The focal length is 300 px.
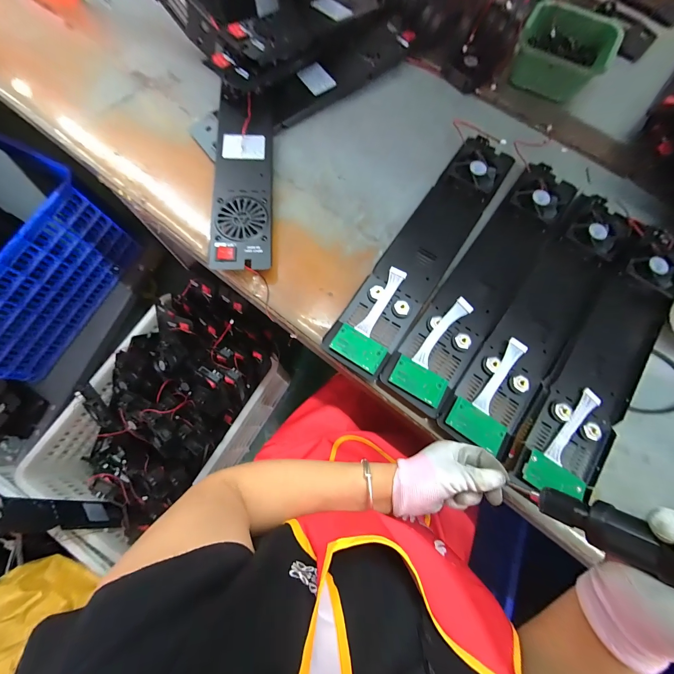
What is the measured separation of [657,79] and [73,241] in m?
1.546

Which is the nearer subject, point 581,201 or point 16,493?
point 581,201

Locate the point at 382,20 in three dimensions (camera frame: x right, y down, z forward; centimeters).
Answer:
(9.2, -64.1, 60.6)

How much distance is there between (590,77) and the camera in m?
0.557

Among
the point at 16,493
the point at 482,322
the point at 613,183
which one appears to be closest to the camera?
the point at 482,322

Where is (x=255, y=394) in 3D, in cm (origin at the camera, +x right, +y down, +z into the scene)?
(-23.3, 16.4, 85.8)

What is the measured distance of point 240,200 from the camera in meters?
0.496

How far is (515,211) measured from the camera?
0.513 meters

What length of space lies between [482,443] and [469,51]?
0.777 meters

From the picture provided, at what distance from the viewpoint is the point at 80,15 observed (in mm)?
680

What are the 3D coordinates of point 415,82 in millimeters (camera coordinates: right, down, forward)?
(159, -520, 610)

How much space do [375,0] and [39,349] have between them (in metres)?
1.354

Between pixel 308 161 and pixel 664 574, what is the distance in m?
0.663

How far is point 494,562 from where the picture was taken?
0.767 metres

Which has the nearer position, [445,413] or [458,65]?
[445,413]

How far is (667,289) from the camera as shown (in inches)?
18.28

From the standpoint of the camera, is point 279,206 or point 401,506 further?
point 279,206

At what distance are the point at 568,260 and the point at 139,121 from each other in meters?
0.827

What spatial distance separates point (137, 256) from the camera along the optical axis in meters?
1.136

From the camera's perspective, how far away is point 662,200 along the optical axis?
512 mm

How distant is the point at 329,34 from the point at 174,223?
1.594 feet

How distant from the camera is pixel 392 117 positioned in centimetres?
57.6

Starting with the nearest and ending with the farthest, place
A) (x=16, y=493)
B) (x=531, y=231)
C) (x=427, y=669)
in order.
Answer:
(x=427, y=669) → (x=531, y=231) → (x=16, y=493)
